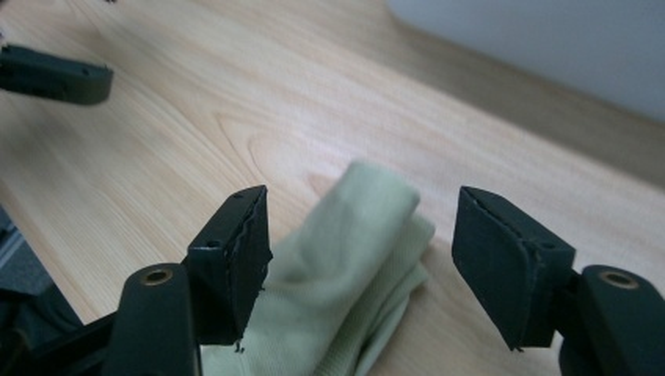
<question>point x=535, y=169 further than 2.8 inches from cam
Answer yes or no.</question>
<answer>yes</answer>
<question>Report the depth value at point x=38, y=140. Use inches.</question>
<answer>9.1 inches</answer>
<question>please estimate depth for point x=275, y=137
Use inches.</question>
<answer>7.0 inches</answer>
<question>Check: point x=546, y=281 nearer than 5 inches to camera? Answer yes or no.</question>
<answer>yes</answer>
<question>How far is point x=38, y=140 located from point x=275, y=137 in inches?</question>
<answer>7.0 inches</answer>
